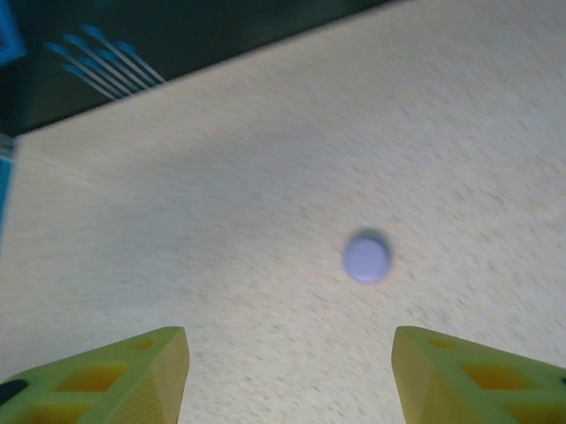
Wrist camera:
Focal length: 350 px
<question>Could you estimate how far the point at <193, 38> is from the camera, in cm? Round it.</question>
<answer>approx. 49cm</answer>
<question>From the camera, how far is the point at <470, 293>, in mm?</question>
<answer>approx. 330mm</answer>
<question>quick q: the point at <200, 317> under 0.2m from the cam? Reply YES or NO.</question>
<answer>NO</answer>
